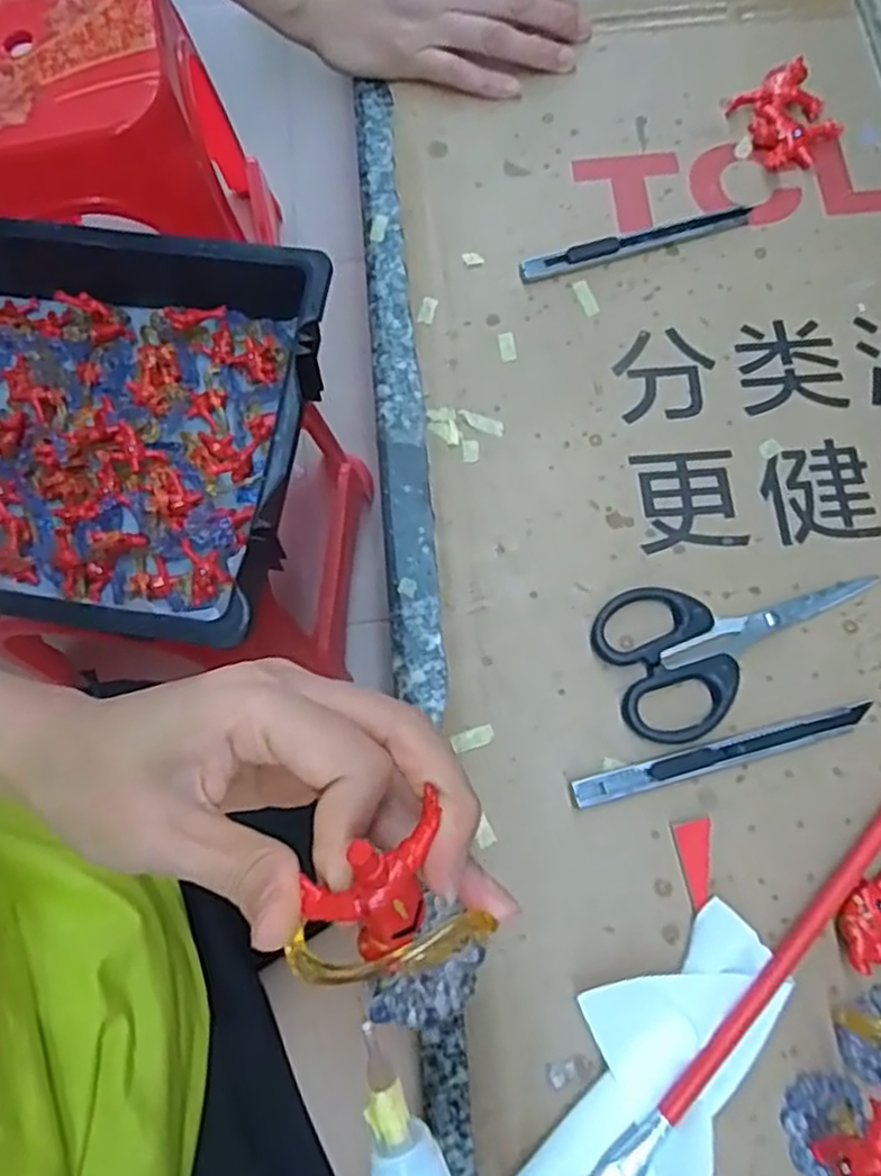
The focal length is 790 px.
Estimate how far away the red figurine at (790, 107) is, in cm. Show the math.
Opposite edges: (758, 85), (811, 167)
Actual size across the view ≈ 5.3 cm
Apparent size = sqrt((811 - 758)^2 + (167 - 85)^2) = 98 px
Distance from the camera = focal length * actual size / apparent size = 790 * 5.3 / 98 = 42.7 cm
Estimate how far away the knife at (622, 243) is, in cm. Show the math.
Opposite edges: (519, 274), (753, 210)
Actual size across the view ≈ 12.5 cm
Apparent size = sqrt((753 - 519)^2 + (274 - 210)^2) = 243 px
Distance from the camera = focal length * actual size / apparent size = 790 * 12.5 / 243 = 40.6 cm
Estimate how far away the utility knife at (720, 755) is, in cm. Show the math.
Opposite edges: (570, 798), (867, 715)
Actual size across the view ≈ 13.0 cm
Apparent size = sqrt((867 - 570)^2 + (798 - 715)^2) = 308 px
Distance from the camera = focal length * actual size / apparent size = 790 * 13.0 / 308 = 33.3 cm
